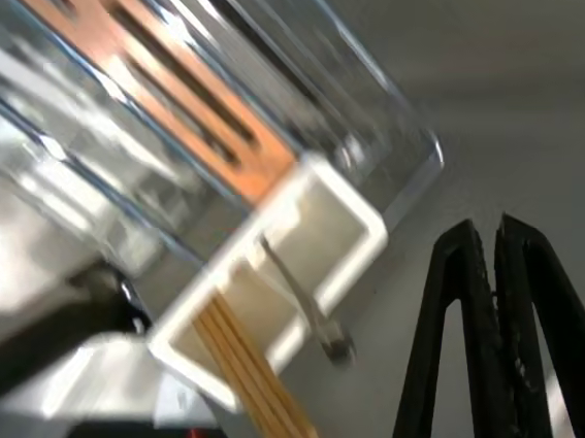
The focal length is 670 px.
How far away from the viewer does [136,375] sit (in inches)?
30.84

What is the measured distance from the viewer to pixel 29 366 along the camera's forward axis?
2.599 ft

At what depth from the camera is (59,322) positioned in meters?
0.82

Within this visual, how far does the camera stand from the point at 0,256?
943 mm

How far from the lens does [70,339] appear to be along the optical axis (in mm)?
789

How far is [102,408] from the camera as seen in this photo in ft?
2.58
